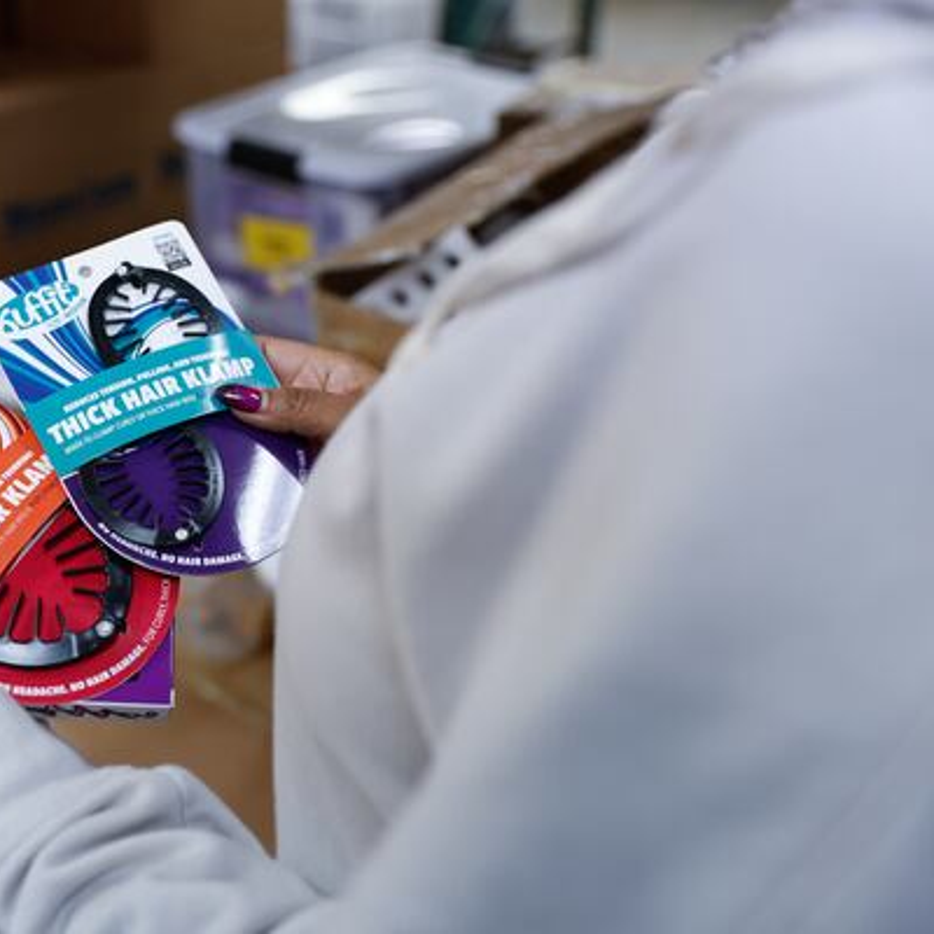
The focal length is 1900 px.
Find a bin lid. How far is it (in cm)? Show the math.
Pixel: (358, 117)
Edge pixels: (180, 141), (531, 85)
Span in the image = √((531 − 180)² + (141 − 85)²) = 355 px
Physical span ≈ 40.0 cm
Distance from the camera = focal length × physical span / span in the image = 1900 × 40.0 / 355 = 214.1 cm
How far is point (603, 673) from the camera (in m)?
0.932
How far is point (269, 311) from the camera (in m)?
2.057
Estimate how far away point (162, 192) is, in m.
2.371
